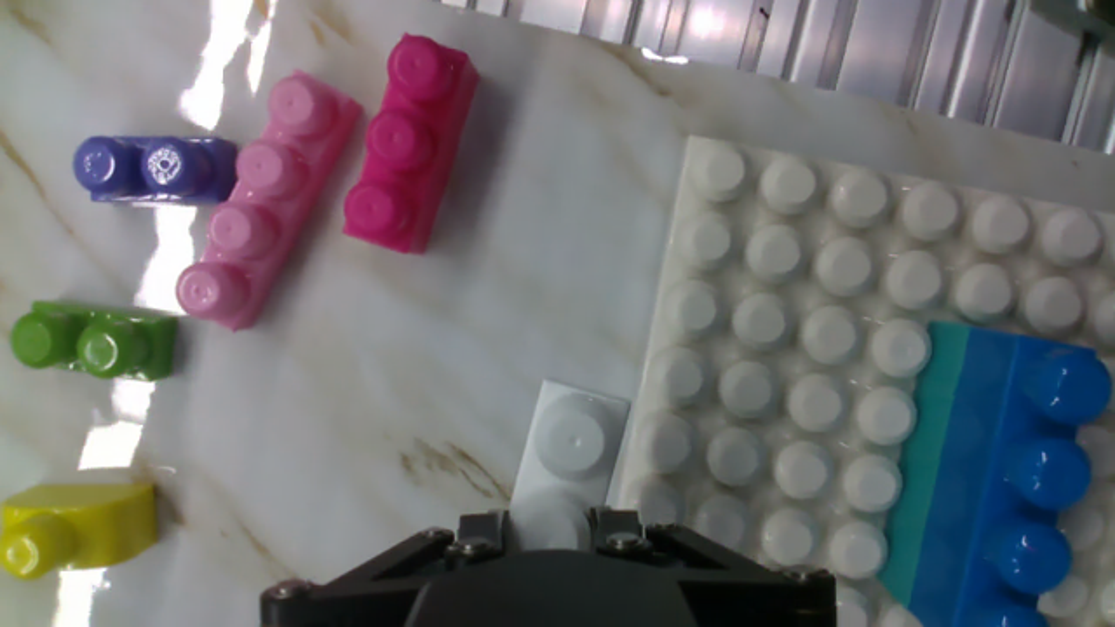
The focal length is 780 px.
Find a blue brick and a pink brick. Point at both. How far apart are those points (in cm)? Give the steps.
Blue brick: at (129, 168), depth ≈ 36.1 cm
Pink brick: at (284, 166), depth ≈ 35.7 cm
Gap in the image plane ≈ 7.2 cm
Depth gap = 36.1 - 35.7 = 0.4 cm
Total distance = √(gap in the image plane² + depth gap²) = √(7.2² + 0.4²) = 7.2 cm
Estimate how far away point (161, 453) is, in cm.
40.4
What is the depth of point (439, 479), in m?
0.402
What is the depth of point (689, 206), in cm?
36.3
